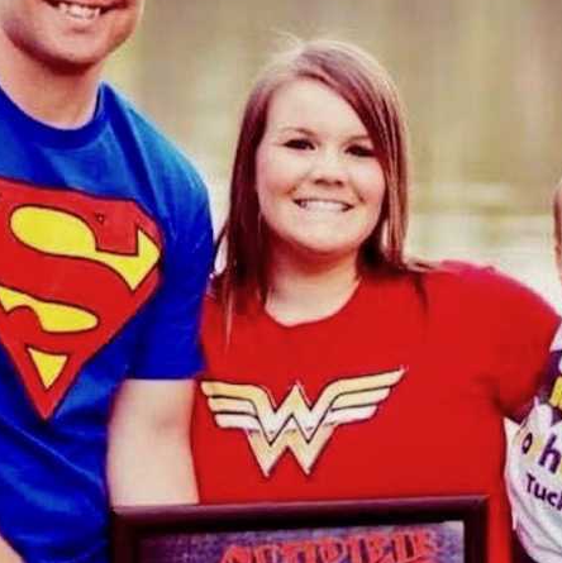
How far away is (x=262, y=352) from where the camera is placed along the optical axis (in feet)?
9.16

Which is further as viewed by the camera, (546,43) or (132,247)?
(546,43)

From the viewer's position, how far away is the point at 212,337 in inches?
110

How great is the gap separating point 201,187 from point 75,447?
0.34 meters

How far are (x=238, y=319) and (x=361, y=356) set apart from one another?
15 cm

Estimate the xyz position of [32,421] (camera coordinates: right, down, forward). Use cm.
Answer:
(-27, 15, 256)

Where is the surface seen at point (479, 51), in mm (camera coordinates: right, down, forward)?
(1183, -1375, 14213)

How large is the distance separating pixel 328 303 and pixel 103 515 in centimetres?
39

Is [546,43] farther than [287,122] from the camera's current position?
Yes

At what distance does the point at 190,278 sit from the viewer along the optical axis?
8.87 ft

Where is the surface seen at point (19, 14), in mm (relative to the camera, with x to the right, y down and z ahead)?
(-280, -286, 2545)

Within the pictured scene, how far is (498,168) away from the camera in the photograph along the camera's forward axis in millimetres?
10200

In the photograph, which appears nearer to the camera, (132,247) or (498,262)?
(132,247)

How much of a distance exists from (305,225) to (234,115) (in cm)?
849

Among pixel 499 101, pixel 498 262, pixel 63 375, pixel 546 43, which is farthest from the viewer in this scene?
pixel 546 43

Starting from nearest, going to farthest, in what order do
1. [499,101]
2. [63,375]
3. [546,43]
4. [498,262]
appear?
[63,375] < [498,262] < [499,101] < [546,43]

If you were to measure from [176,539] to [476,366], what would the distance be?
1.44ft

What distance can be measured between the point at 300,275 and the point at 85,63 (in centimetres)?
44

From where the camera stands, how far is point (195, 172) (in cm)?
274

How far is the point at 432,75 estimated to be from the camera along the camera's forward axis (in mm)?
13095

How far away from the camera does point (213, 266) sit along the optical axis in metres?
2.81

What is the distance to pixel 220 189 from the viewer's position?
9226mm

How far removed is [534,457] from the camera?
278cm
